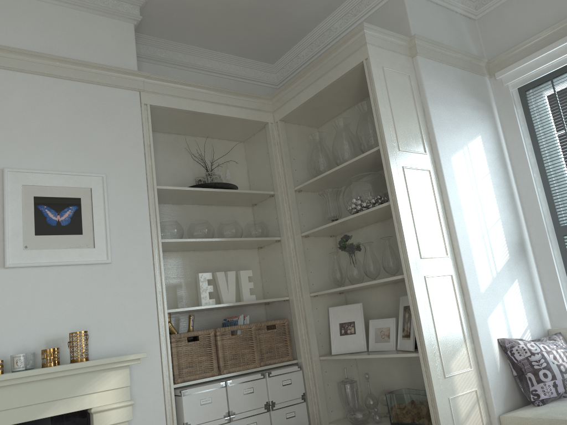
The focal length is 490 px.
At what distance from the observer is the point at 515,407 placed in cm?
268

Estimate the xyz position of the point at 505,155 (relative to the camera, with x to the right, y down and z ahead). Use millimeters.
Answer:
(1500, -388, 3321)

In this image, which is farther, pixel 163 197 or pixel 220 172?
pixel 220 172

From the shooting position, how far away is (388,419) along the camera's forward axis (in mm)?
2971

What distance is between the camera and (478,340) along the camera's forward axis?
8.69ft

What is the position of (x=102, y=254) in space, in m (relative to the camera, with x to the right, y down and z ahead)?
(-0.96, 0.22, 2.59)

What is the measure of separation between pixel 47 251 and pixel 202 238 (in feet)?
3.06

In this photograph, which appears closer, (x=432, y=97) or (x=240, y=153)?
(x=432, y=97)

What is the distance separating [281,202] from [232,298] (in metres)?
0.73

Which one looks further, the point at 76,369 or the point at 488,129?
the point at 488,129

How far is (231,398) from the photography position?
2.79 meters

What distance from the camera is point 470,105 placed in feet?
10.6

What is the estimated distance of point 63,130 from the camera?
8.70 feet

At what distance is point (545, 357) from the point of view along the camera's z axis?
2.67 metres

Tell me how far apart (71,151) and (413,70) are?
2048 millimetres

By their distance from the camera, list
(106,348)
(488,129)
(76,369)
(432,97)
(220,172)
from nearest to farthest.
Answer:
(76,369)
(106,348)
(432,97)
(488,129)
(220,172)

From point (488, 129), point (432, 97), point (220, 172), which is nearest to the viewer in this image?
point (432, 97)

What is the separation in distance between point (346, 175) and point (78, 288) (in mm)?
1753

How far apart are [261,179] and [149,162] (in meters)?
0.95

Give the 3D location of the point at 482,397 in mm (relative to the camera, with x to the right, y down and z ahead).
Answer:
(1050, 974, 2591)

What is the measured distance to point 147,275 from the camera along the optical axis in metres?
2.71

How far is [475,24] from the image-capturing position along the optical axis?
3560mm

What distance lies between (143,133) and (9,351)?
136 centimetres
